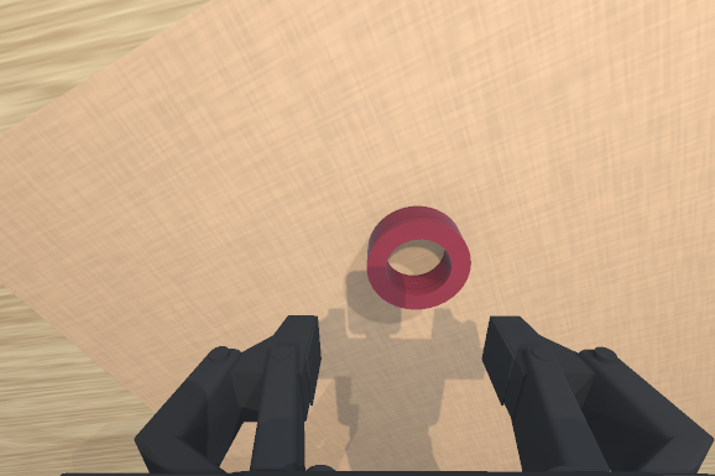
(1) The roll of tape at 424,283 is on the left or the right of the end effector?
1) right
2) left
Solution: 1)
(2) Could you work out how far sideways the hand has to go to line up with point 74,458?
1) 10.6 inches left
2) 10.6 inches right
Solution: 1)
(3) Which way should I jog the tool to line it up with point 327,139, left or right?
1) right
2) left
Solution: 2)
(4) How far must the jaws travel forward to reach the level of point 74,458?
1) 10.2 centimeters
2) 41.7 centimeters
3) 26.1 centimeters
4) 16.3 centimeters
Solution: 1)
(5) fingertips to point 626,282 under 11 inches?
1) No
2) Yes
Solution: 2)
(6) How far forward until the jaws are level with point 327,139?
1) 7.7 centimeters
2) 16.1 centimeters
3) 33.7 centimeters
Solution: 1)
